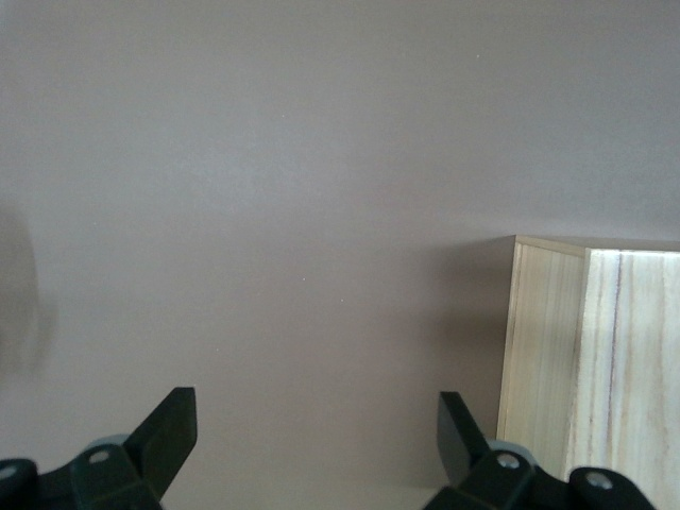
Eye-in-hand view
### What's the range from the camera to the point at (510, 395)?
596 mm

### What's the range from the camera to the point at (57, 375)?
681 mm

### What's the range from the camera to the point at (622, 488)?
105 mm

